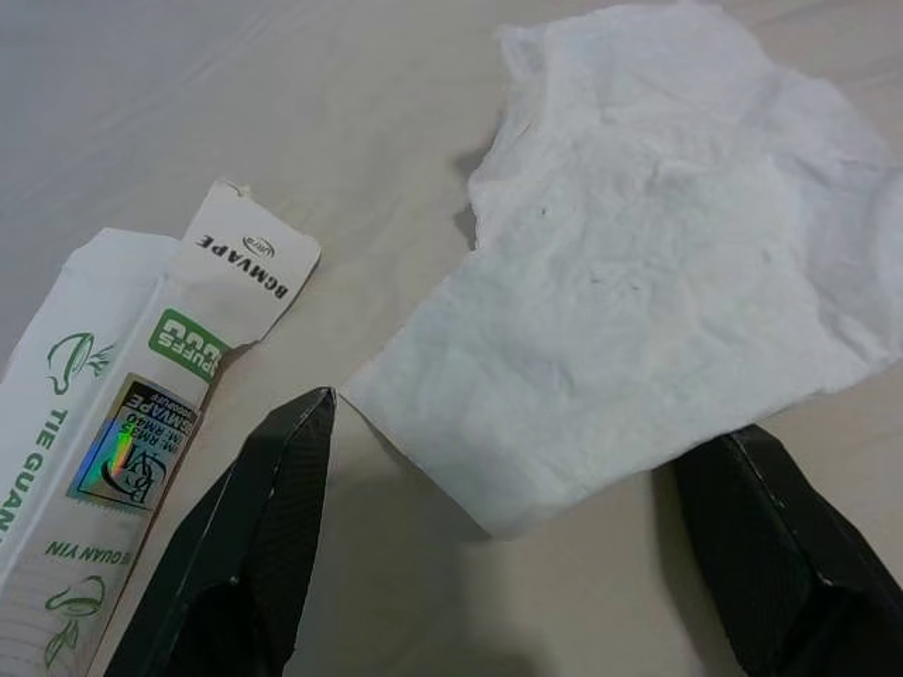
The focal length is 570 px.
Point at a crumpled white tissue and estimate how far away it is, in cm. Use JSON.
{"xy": [663, 270], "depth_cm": 10.7}
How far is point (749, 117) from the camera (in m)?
0.130
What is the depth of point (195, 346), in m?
0.124
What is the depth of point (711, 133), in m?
0.128
